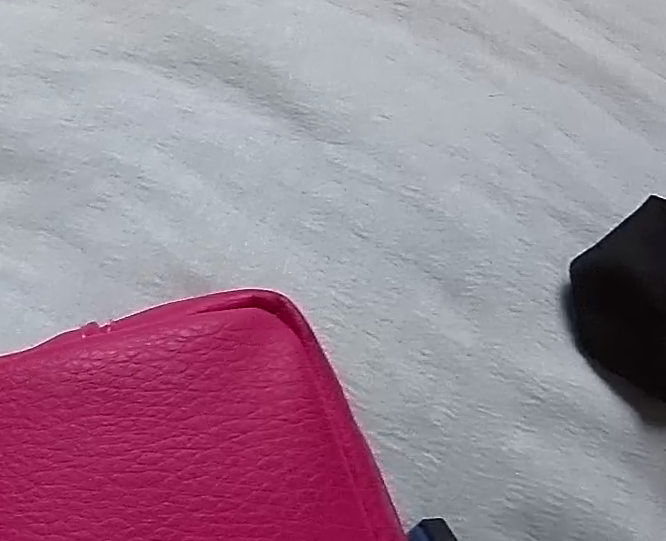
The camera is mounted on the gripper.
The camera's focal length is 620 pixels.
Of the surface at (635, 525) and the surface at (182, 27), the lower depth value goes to the surface at (635, 525).
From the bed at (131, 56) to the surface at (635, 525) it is 16 centimeters.
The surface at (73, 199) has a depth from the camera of 13 centimeters.
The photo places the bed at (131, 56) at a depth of 14 centimeters.
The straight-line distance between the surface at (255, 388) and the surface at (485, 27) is 13 centimeters.
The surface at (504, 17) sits 16 centimeters from the camera.
